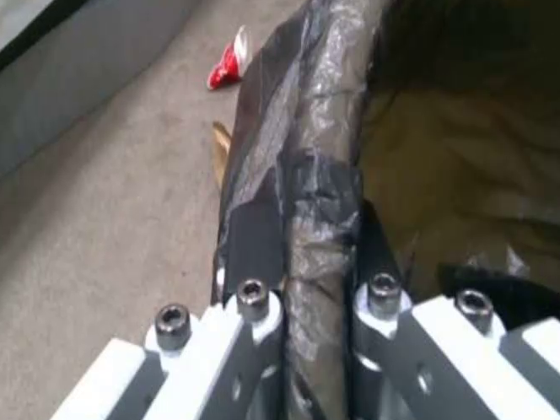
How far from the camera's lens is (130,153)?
79.4 cm

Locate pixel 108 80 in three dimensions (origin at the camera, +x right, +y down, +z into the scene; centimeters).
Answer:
(-39.0, -21.9, 90.8)

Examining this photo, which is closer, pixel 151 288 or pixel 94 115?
pixel 151 288

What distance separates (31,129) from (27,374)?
1.329ft

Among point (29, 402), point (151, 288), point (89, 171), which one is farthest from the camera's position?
point (89, 171)

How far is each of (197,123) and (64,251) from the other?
12.76 inches

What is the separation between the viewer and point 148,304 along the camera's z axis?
585 mm

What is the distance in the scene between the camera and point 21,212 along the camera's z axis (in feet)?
2.325

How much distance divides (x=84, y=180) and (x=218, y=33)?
1.645ft

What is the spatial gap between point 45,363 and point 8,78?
41.0 cm

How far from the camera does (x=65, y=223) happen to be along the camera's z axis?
690 mm

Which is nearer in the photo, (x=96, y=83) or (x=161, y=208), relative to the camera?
(x=161, y=208)

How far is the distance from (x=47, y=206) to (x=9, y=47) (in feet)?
0.703

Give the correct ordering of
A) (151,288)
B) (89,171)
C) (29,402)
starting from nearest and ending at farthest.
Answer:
1. (29,402)
2. (151,288)
3. (89,171)

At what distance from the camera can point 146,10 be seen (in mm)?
973

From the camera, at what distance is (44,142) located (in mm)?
809

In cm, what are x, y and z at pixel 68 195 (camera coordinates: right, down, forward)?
(-38.4, -1.9, 73.0)

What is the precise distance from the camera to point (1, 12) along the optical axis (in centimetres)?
59.6

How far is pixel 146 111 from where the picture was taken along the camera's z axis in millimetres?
880

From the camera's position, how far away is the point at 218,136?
75.3cm

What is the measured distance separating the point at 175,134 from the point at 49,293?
0.335 metres

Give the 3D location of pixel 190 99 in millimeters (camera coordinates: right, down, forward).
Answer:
(-201, -185, 906)
